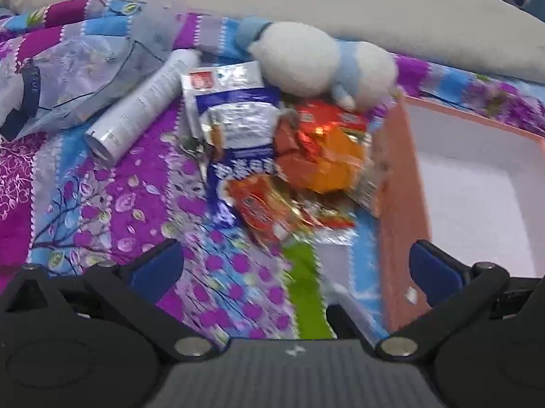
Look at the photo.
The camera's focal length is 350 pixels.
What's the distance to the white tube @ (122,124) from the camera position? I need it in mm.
405 mm.
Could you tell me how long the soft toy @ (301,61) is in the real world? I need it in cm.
26.5 cm.
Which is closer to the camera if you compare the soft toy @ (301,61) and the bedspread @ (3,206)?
The bedspread.
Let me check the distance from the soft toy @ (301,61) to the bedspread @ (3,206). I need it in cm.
45.5 cm.
